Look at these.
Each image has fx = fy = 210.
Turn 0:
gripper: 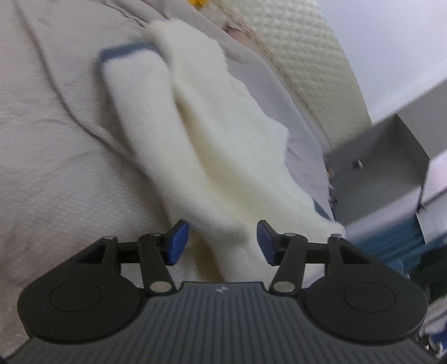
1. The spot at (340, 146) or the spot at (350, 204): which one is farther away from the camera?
The spot at (350, 204)
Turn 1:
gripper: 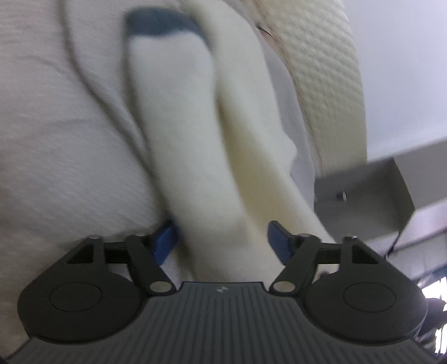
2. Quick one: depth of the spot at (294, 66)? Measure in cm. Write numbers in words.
Seventy-nine centimetres
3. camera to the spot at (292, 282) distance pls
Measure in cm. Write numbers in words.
Six centimetres
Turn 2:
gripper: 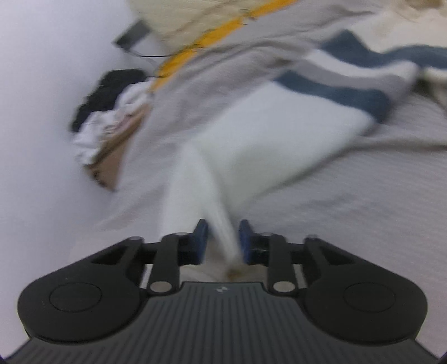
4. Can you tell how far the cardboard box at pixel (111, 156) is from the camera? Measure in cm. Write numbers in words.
Seventy-four centimetres
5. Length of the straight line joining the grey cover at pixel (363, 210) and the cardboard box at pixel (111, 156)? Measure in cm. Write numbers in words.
Eighty-two centimetres
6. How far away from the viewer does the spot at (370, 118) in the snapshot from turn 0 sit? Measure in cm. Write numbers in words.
One hundred sixteen centimetres
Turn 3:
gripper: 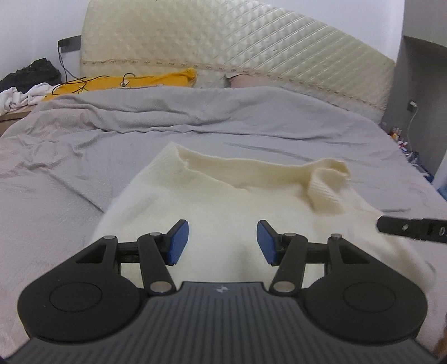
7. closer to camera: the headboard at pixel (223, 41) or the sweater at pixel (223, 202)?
The sweater
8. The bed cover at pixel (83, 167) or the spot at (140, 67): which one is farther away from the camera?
The spot at (140, 67)
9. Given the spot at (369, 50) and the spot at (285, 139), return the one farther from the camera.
The spot at (369, 50)
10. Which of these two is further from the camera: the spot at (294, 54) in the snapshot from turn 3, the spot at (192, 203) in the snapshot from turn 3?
The spot at (294, 54) in the snapshot from turn 3
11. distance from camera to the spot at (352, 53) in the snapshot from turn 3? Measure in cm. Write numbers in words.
Eighty-nine centimetres
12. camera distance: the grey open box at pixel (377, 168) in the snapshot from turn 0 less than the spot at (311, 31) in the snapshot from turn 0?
No
